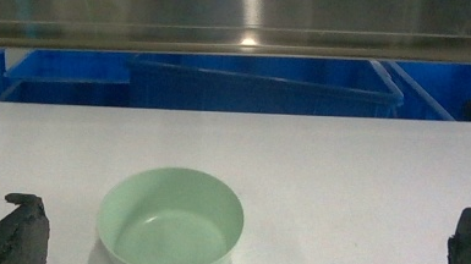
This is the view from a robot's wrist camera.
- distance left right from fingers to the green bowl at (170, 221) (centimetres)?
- Left 5 cm
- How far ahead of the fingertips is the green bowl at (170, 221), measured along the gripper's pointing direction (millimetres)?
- 257 mm
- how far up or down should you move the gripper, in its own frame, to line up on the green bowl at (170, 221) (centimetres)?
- Down 24 cm
